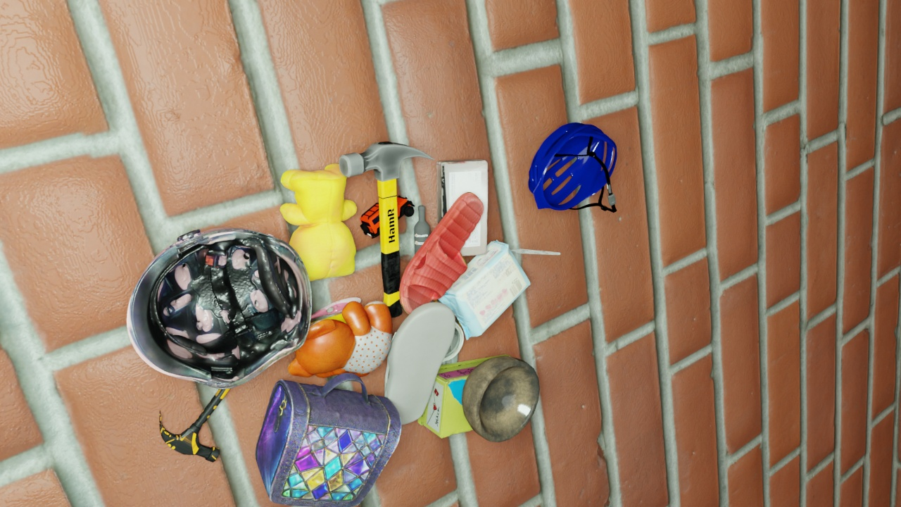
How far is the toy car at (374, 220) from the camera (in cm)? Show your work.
Edges: (362, 231), (411, 201)
Physical span ≈ 10.1 cm
Span in the image = √((411 - 362)² + (231 - 201)²) = 57 px
Focal length ≈ 650 px
Distance = focal length · physical span / span in the image = 650 · 10.1 / 57 = 115.2 cm
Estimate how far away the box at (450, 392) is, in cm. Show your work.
Edges: (464, 361), (442, 438)
Physical span ≈ 16.2 cm
Span in the image = √((464 - 442)² + (438 - 361)²) = 80 px
Distance = focal length · physical span / span in the image = 650 · 16.2 / 80 = 131.6 cm
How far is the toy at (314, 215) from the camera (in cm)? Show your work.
Edges: (318, 170), (318, 280)
Physical span ≈ 18.1 cm
Span in the image = 280 - 170 = 110 px
Distance = focal length · physical span / span in the image = 650 · 18.1 / 110 = 107.0 cm
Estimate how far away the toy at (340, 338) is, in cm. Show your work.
Edges: (296, 351), (389, 350)
Physical span ≈ 15.9 cm
Span in the image = √((389 - 296)² + (351 - 350)²) = 93 px
Distance = focal length · physical span / span in the image = 650 · 15.9 / 93 = 111.1 cm
